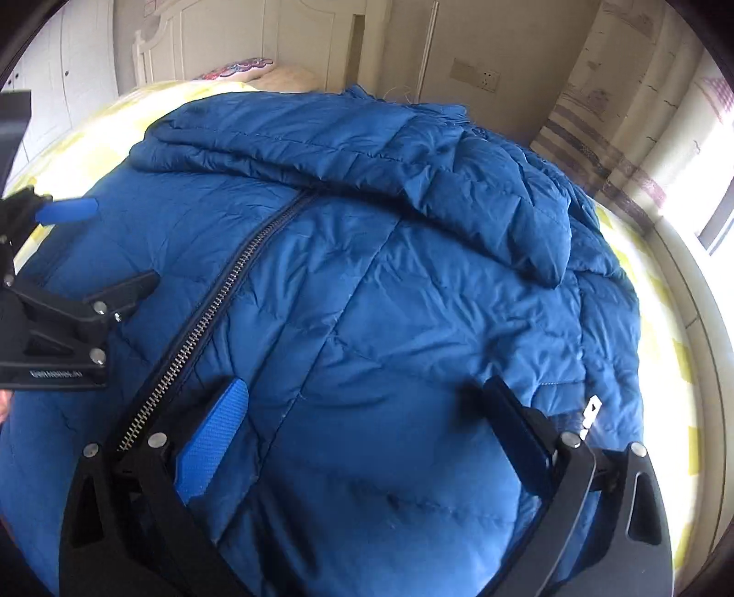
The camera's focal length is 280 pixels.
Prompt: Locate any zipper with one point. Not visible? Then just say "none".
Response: (220, 303)

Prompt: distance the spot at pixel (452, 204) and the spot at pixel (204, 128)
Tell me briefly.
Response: 21.0 centimetres

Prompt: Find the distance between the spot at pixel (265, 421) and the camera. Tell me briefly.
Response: It's about 9.4 centimetres away.

